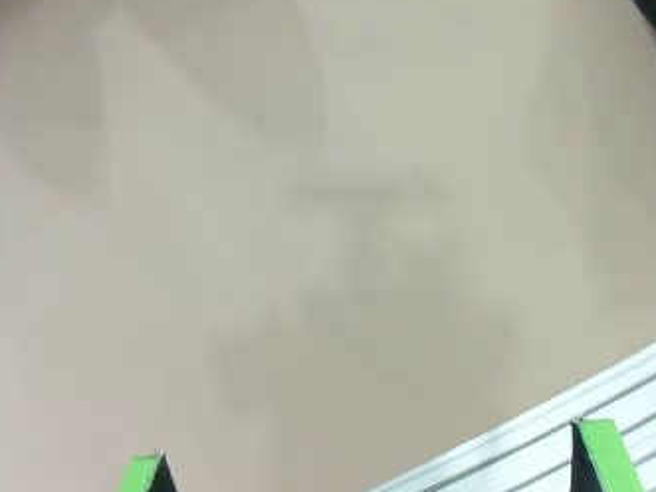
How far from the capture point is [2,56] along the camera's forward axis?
0.40 m

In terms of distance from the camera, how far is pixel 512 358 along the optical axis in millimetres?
394

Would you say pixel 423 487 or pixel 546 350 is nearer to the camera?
pixel 546 350

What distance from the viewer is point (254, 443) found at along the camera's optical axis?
403mm

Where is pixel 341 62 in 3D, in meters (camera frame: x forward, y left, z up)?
(0.393, -0.007, 0.102)

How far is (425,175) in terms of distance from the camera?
15.46 inches

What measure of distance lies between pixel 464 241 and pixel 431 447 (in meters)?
0.12

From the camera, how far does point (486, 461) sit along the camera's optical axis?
21.12 inches

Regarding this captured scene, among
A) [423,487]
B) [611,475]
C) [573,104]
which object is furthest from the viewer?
[423,487]

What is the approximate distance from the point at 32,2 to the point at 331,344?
27.5 cm

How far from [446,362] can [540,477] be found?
0.21m

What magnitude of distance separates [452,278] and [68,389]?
0.773ft

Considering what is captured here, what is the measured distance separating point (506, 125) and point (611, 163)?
65 mm

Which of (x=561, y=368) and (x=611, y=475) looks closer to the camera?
(x=611, y=475)

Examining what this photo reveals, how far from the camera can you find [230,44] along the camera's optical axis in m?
0.40

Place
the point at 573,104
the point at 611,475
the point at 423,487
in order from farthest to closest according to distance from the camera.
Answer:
the point at 423,487 > the point at 573,104 > the point at 611,475

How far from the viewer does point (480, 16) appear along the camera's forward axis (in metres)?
0.39

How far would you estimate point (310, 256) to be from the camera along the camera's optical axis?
39.8 cm

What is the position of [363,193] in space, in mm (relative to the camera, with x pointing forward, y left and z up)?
(395, -19, 29)

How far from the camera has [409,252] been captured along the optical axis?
0.40 metres

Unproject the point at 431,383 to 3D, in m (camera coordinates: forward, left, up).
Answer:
(0.397, -0.057, -0.077)

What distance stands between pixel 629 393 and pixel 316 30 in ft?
1.20

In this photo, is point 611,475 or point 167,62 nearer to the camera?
point 611,475
